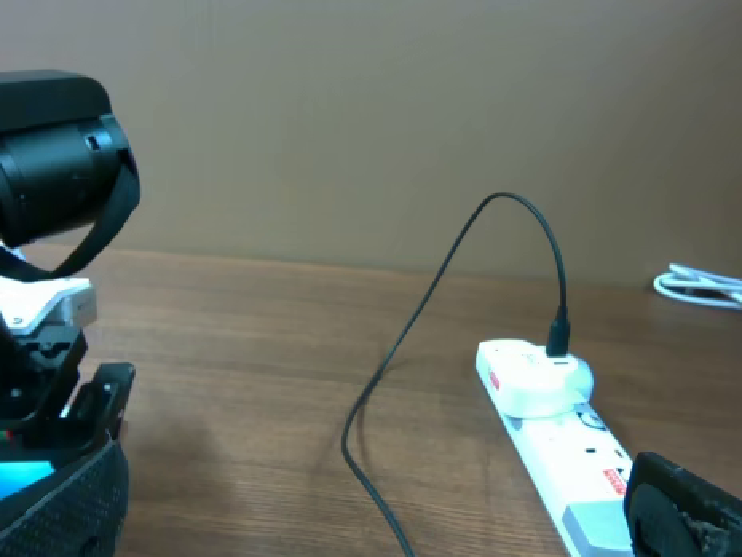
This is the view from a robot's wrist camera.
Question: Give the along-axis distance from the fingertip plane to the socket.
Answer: About 171 mm.

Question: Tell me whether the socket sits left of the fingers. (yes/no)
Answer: No.

